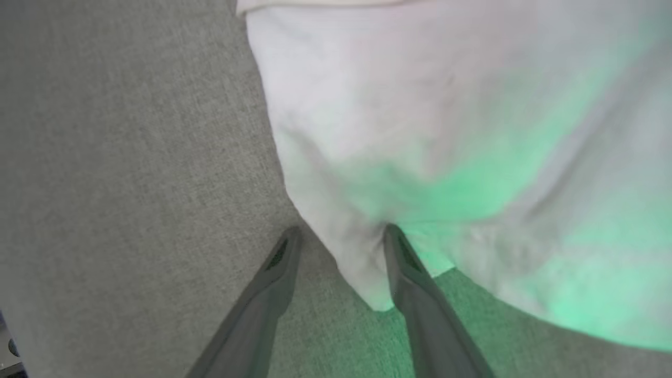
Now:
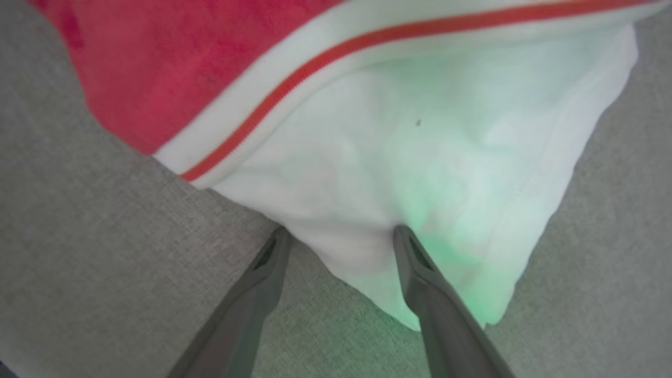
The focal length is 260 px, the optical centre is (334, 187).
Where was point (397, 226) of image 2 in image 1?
moved
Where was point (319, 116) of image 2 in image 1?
out of view
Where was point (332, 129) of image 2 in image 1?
out of view
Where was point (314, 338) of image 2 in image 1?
out of view
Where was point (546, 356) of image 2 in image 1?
out of view
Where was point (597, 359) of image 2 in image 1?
out of view
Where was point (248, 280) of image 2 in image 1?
on the gripper
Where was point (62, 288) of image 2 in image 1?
out of view
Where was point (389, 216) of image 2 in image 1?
moved
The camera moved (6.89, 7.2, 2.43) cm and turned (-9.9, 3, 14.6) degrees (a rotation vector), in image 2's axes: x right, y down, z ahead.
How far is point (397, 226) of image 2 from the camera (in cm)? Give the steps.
Same point in image 1: it moved, so can't triangulate
Depth ≈ 9.4 cm
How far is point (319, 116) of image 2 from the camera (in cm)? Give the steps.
Same point in image 1: out of view, so can't triangulate
Depth ≈ 8.3 cm
